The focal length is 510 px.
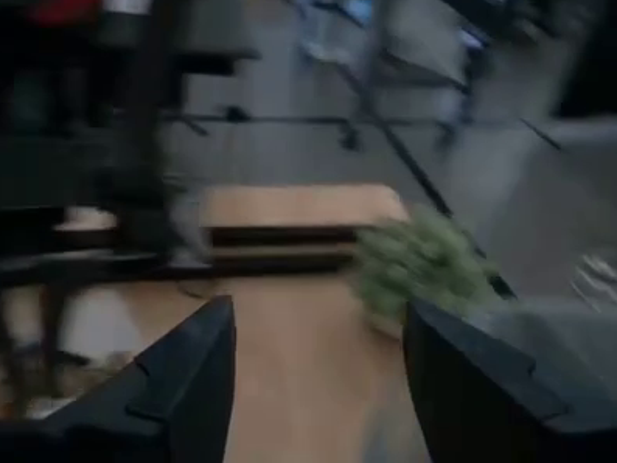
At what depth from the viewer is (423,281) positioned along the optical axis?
0.476m

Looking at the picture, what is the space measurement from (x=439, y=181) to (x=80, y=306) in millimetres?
1952

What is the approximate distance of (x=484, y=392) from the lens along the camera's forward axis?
0.069m

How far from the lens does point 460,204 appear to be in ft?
6.978

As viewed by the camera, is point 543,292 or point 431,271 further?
point 543,292

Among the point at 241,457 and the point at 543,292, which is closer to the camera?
the point at 241,457

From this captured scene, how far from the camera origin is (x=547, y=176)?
243.4 cm

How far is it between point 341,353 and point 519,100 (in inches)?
113.55

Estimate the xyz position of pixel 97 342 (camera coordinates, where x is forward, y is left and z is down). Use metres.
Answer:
(0.484, 0.214, 0.113)

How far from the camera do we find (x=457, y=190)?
2.211 m

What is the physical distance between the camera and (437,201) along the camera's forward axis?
6.934 feet

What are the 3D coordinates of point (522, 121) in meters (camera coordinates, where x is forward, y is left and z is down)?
(2.861, -1.216, -0.623)

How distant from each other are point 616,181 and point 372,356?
2.465 m

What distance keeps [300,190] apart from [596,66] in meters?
2.364

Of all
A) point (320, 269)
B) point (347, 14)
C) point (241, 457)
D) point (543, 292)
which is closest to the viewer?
point (241, 457)

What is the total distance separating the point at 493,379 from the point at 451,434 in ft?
0.058

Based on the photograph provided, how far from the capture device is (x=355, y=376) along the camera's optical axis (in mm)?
528

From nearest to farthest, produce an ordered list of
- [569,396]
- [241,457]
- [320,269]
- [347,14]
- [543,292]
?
[569,396] < [241,457] < [320,269] < [543,292] < [347,14]

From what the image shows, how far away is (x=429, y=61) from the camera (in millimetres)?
2211

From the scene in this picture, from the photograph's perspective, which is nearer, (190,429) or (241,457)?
(190,429)

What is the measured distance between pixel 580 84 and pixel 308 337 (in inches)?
100.43

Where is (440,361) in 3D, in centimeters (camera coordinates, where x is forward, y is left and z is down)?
(8.3, -2.2, 2.2)

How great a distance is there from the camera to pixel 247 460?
0.441 metres
